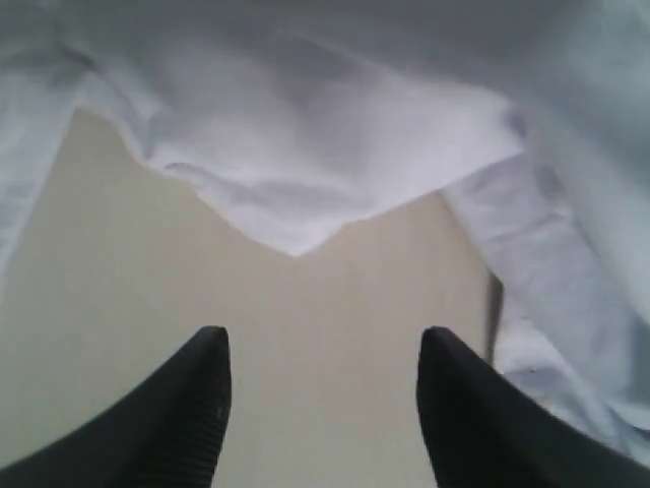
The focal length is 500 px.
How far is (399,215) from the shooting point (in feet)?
0.66

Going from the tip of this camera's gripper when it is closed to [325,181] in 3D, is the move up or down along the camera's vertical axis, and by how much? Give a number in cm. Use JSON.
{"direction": "up", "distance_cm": 5.0}

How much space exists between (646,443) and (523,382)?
56 millimetres

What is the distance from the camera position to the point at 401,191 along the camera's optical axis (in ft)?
0.65

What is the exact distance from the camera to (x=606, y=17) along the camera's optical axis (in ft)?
0.67

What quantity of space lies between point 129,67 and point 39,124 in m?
0.04

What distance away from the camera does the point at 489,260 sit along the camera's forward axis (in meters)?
0.20

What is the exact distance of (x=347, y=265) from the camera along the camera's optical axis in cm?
19.9

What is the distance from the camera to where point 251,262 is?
0.638ft

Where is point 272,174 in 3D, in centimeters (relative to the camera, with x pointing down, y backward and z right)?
(-1.9, -19.5, -2.0)

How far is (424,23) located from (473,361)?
0.14 meters

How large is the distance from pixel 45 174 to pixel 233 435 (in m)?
0.12

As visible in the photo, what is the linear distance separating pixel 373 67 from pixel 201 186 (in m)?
0.08

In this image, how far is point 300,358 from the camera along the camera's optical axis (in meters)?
0.20

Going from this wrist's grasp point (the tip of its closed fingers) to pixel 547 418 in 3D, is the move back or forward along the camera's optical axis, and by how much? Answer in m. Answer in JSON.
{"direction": "back", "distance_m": 0.040}

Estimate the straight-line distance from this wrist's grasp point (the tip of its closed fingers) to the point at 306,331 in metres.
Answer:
0.08

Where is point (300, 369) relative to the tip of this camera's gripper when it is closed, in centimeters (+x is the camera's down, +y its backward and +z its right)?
(2.3, -7.5, -1.1)

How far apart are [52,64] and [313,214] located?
10.8cm

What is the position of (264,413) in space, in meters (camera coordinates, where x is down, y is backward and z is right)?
(0.072, -0.193, -0.023)

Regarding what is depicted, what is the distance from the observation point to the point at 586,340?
20.3 cm

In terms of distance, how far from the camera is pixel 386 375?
0.654 feet

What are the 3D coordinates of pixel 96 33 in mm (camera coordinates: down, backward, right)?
(-69, -184, -82)
